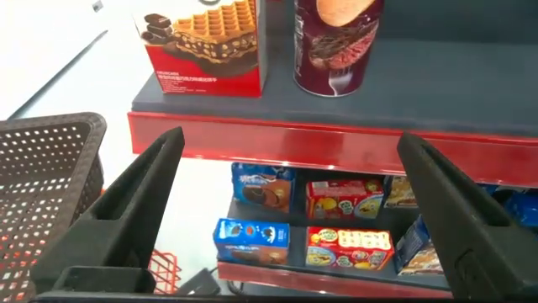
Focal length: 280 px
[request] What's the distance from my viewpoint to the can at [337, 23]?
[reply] 7.7 in.
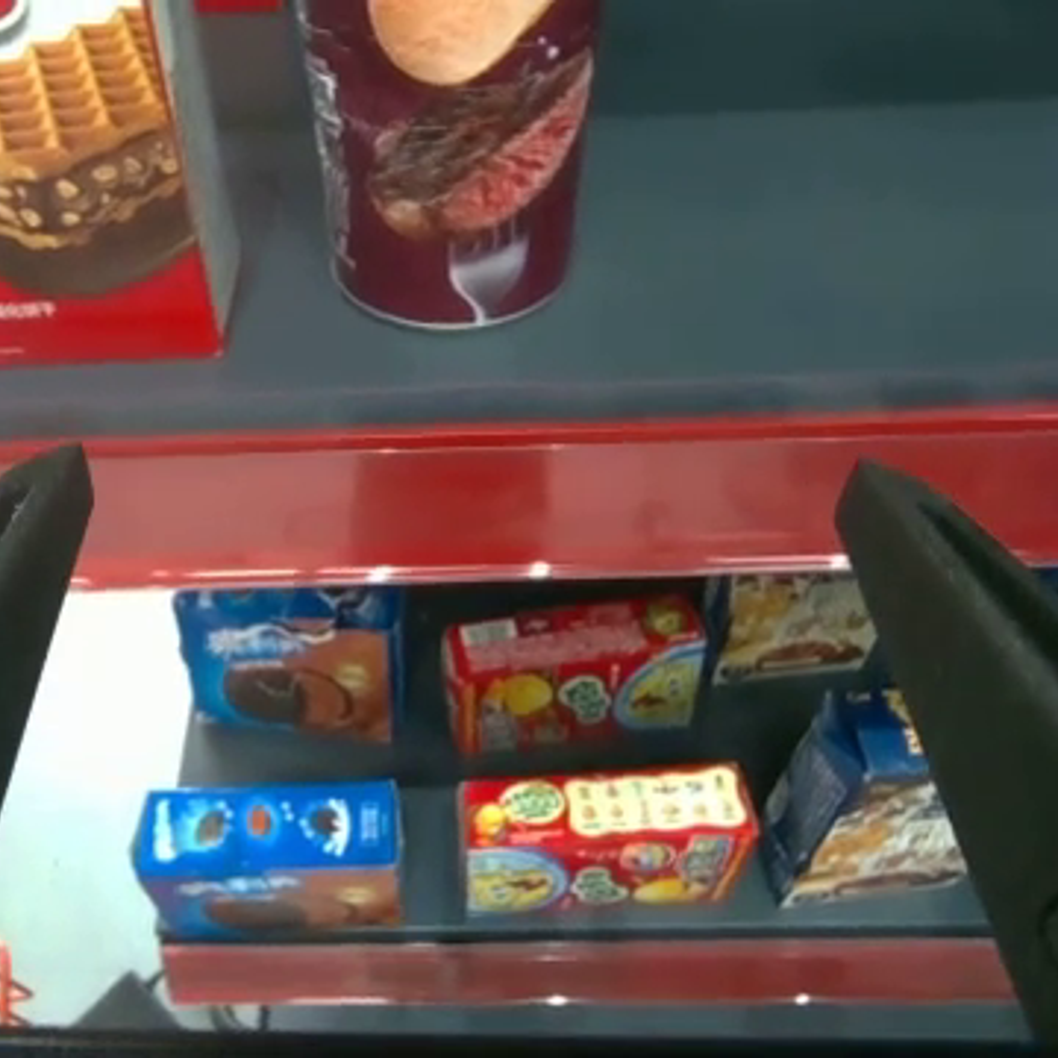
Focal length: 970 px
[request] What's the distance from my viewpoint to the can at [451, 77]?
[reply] 7.8 in.
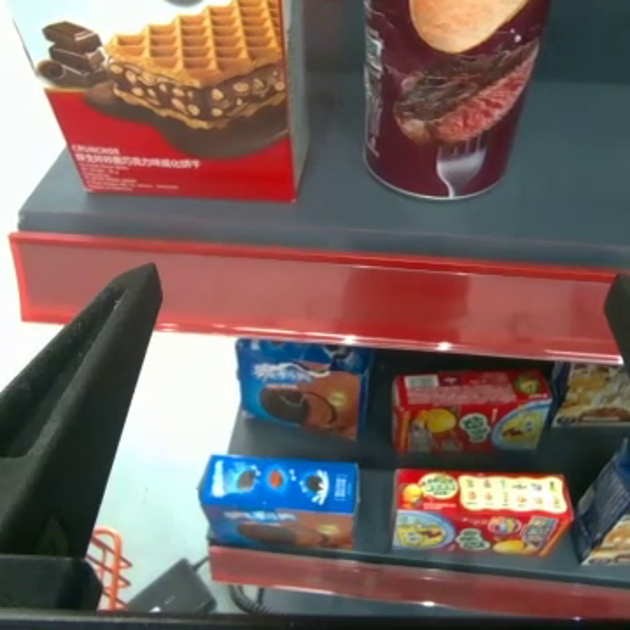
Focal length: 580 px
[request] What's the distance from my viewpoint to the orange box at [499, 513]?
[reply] 18.4 in.
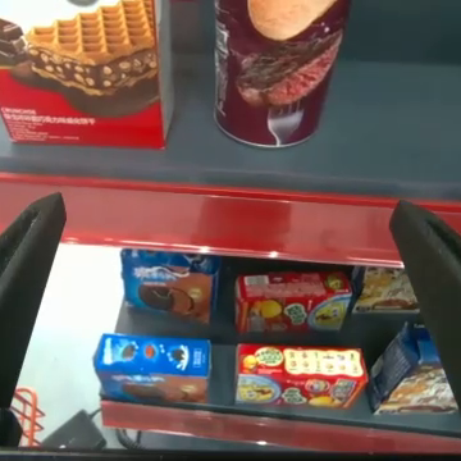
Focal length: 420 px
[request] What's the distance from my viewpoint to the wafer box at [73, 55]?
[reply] 8.1 in.
